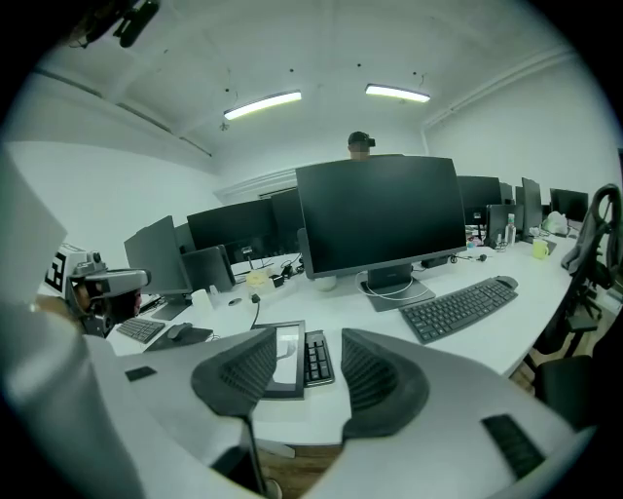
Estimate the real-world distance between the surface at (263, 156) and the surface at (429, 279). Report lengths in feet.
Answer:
12.1 feet
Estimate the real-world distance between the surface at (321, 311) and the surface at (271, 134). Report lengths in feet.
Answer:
12.5 feet
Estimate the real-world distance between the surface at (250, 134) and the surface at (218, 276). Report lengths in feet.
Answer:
11.9 feet
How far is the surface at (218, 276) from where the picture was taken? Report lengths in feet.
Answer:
2.3 feet
